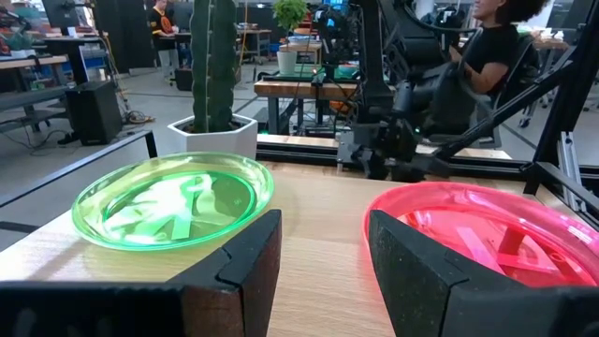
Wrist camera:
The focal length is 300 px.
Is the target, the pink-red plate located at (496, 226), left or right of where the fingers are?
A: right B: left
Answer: A: right
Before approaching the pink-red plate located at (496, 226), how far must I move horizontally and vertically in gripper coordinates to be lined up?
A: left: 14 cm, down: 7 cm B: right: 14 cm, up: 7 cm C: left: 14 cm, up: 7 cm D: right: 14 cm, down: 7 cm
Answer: D: right: 14 cm, down: 7 cm
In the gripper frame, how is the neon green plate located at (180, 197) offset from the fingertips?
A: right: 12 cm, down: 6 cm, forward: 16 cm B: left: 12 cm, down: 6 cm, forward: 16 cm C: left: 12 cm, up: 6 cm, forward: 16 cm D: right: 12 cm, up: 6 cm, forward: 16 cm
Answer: B: left: 12 cm, down: 6 cm, forward: 16 cm
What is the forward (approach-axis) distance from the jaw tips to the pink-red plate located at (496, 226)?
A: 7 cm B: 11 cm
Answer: B: 11 cm
